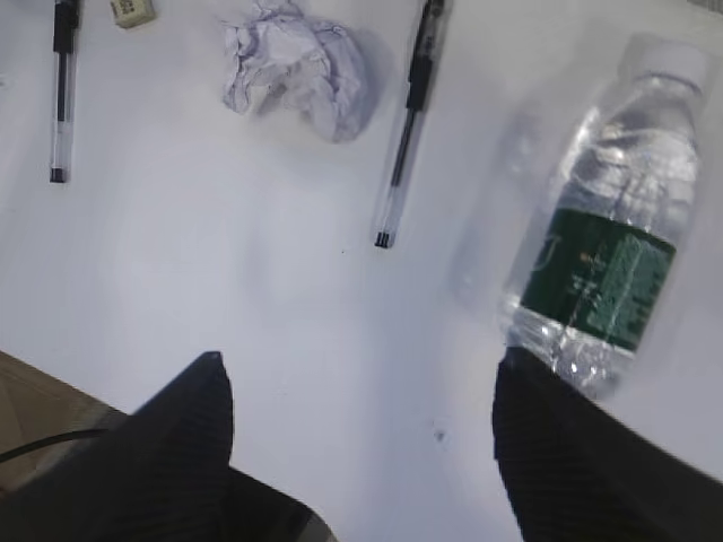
Prompt: Identify whichever of the bottle at pixel (603, 243) and pixel (80, 84) lies farther from the camera.
Response: Pixel (80, 84).

Prompt: What's the z-distance of pixel (459, 417) from the camera? Report lengths in cm. Round it. Write numbers in words.
Response: Thirty-three centimetres.

Prompt: For this image, is the camera closer to pixel (119, 503) or not, when compared with pixel (136, 356)? (Y/N)
Response: Y.

Prompt: What is the distance between pixel (136, 356) and the bottle at pixel (603, 243), measured point to point? Report lengths in cm. Round it. Write numbers in words.
Response: Twenty-eight centimetres.

Prompt: Where along the depth axis is pixel (319, 501), counting from the camera? Report lengths in cm. Round it. Write numbers in words.
Response: Thirty-four centimetres.

Prompt: Range to pixel (216, 213)? Report lengths in cm. Round it. Write numbers in words.
Response: Thirty-five centimetres.

Prompt: What is the Euclidean distance between pixel (216, 213) and pixel (421, 198)? Report lengths in cm. Round it. Write numbers in words.
Response: Thirteen centimetres.

